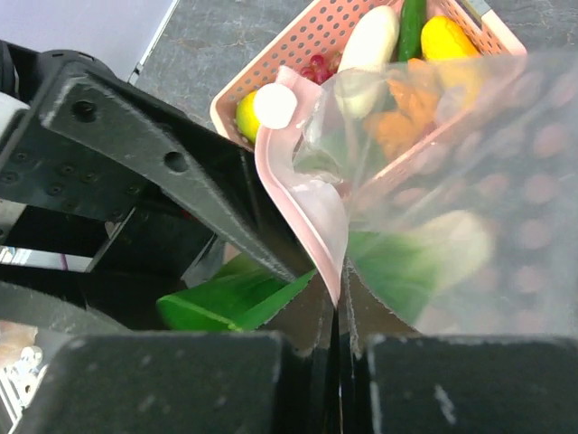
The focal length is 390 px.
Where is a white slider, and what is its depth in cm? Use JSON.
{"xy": [275, 103], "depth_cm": 14.0}
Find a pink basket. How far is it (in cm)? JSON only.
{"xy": [318, 32], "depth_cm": 44.7}
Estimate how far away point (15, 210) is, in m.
0.16
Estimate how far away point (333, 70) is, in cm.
48.4
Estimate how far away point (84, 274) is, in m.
0.18
